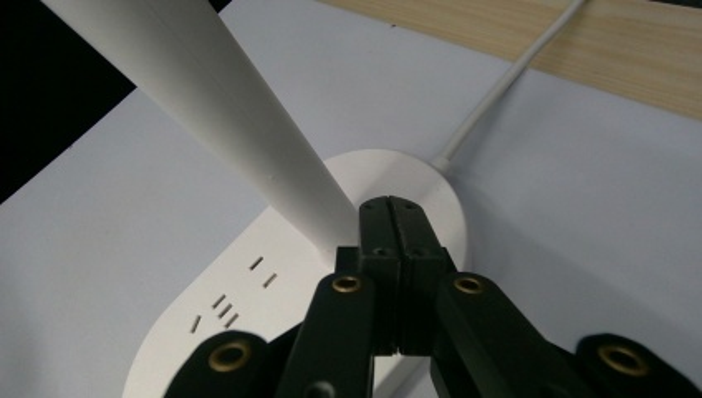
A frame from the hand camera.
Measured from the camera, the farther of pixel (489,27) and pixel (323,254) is pixel (489,27).
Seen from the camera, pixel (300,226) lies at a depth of 0.12m.
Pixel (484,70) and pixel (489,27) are 0.07m apart.
